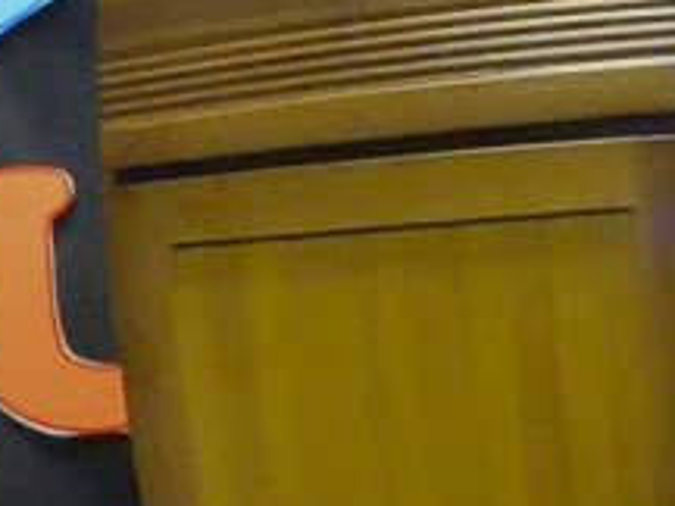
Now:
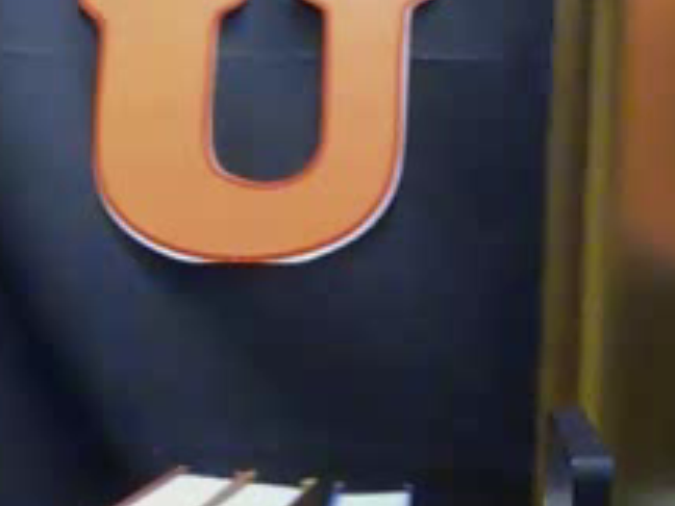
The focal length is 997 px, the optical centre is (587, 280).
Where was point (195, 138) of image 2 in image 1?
[48, 330]
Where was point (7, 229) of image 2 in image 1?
out of view
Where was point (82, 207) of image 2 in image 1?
out of view
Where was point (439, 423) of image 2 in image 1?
out of view
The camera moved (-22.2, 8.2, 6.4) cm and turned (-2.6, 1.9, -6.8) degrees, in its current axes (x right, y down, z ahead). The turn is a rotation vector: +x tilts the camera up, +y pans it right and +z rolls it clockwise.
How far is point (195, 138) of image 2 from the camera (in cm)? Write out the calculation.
In image 1: (48, 330)
Lens distortion: too large to triangulate
Estimated depth ≈ 77.0 cm
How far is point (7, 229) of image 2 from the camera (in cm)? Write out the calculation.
In image 1: out of view, so can't triangulate
Estimated depth ≈ 75.4 cm
